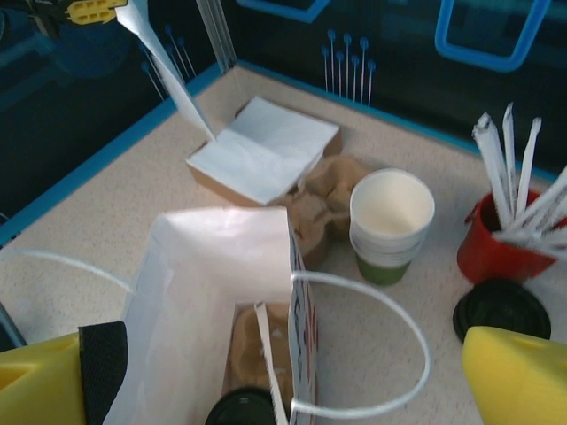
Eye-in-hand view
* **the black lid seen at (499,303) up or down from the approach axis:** down
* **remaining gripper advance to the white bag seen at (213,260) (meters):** 0.231
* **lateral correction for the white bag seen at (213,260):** left
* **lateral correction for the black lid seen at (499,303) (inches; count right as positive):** +10.0
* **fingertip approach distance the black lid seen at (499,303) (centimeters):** 25.6
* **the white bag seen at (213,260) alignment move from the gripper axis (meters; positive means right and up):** [-0.075, -0.127]
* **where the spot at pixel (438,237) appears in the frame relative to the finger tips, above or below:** above
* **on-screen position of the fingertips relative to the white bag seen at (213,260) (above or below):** below
